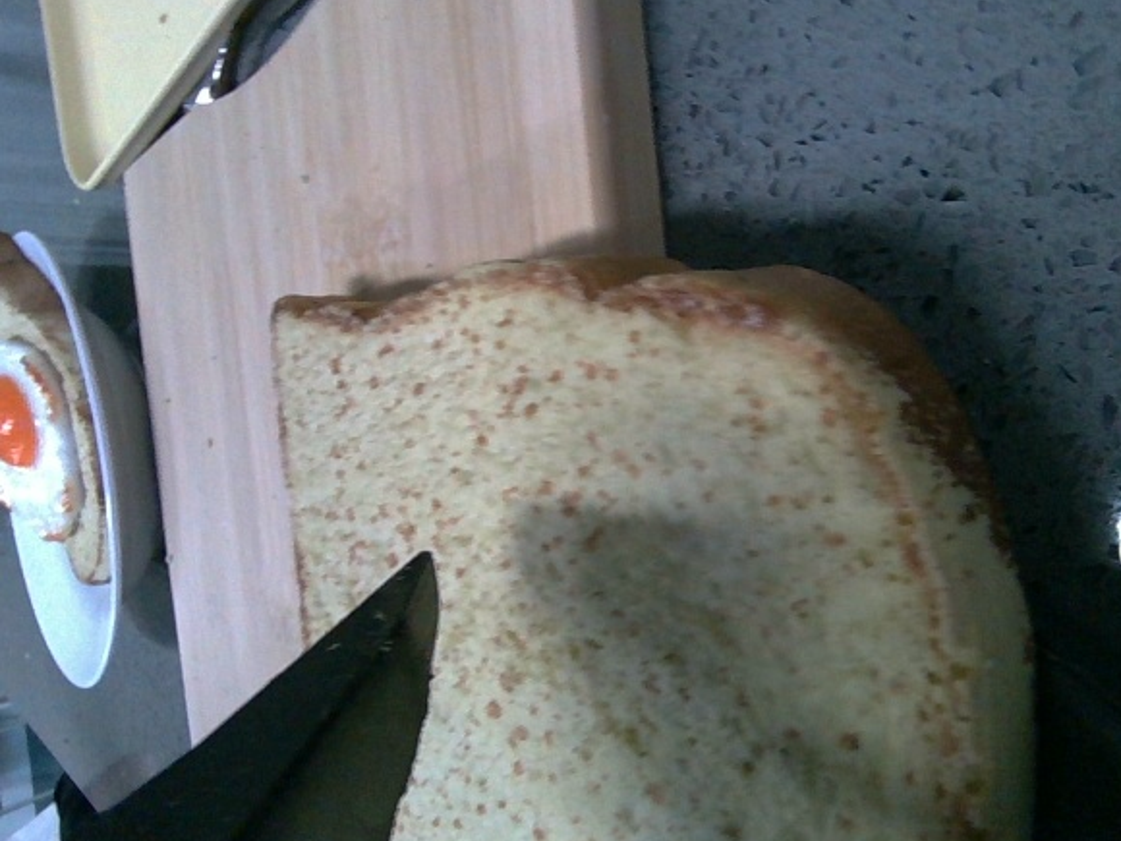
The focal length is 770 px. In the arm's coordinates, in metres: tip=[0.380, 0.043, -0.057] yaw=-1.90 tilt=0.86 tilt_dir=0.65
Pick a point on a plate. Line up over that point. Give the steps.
Plate: at (74, 611)
Where the gripper would land: (679, 576)
Offset right in the picture ≈ -0.390 m
Offset up in the picture ≈ -0.112 m
Picture right, in the arm's axes = (cos(yaw), sin(yaw)) = (cos(-1.90), sin(-1.90)) = (-0.323, -0.946)
Picture up, in the arm's axes = (-sin(yaw), cos(yaw)) = (0.946, -0.323)
Move = offset right * picture right + offset up * picture up = -0.390 * (-0.323, -0.946) + (-0.112) * (0.946, -0.323) = (0.020, 0.405) m
Goal = tip + move = (0.380, 0.043) + (0.020, 0.405) = (0.400, 0.448) m
Length of the move = sqrt(0.020^2 + 0.405^2) = 0.405 m
Lined up before moving (within 0.02 m)? 0.405 >= 0.02, so no
